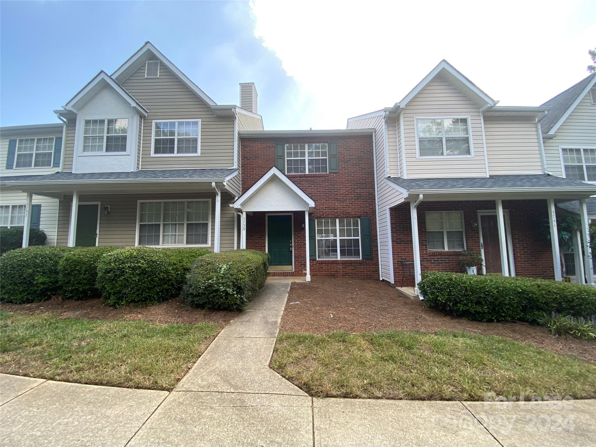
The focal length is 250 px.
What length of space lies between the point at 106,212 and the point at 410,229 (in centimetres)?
1133

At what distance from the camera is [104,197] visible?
9422mm

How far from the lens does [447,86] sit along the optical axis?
8.88m

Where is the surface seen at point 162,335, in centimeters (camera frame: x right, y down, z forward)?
(-223, 184, 404)

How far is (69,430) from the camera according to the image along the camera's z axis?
2.15 metres

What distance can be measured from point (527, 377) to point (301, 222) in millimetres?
7694

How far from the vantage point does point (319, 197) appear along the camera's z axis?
9930 mm

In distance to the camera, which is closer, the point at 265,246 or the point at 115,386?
the point at 115,386

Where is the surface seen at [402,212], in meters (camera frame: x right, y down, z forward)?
(3.69, -0.41, 8.69)

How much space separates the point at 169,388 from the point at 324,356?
6.13 feet

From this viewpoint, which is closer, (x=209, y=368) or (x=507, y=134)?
(x=209, y=368)

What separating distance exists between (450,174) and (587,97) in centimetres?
751

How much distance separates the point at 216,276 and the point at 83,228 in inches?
305

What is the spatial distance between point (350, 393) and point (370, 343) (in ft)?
4.26

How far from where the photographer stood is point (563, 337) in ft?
14.1

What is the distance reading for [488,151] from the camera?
9.05 meters

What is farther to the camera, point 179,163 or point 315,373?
point 179,163

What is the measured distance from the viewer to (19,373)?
3.05m

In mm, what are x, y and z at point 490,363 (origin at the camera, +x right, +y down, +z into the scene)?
(2539, 1847, 3238)

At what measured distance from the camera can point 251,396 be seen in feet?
8.59

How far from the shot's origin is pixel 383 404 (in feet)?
8.21

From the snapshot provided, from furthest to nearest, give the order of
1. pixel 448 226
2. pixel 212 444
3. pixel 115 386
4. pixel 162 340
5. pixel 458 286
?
pixel 448 226, pixel 458 286, pixel 162 340, pixel 115 386, pixel 212 444

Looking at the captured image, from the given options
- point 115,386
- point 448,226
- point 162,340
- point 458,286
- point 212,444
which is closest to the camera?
point 212,444
